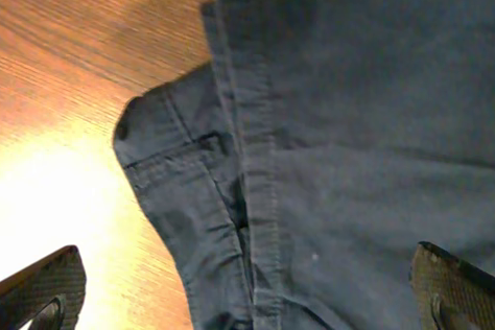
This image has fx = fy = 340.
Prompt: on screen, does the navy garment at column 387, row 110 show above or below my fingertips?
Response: Above.

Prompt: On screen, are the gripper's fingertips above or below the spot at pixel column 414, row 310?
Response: Above.

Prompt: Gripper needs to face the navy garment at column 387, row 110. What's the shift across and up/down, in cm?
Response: Right: 7 cm, up: 1 cm.

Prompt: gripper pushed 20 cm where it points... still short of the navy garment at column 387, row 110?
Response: No.

